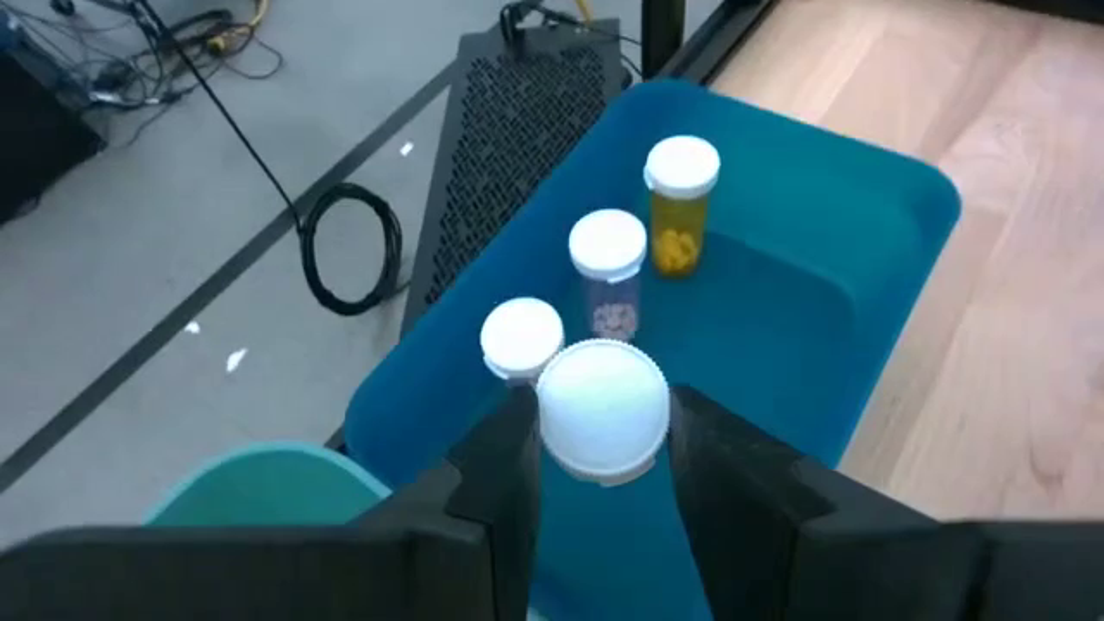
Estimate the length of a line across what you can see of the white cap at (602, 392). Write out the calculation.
Real span ≈ 2.7 cm
Edges: (602, 340), (602, 483)
Span in the image = 483 - 340 = 143 px
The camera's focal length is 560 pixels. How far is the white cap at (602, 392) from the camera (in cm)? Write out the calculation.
Distance = focal length * real span / span in the image = 560 * 2.7 / 143 = 10.6 cm
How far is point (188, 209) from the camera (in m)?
1.557
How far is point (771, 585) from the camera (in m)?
0.065
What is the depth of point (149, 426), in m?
1.216
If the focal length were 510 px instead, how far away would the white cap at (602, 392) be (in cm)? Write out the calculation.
Distance = focal length * real span / span in the image = 510 * 2.7 / 143 = 9.6 cm
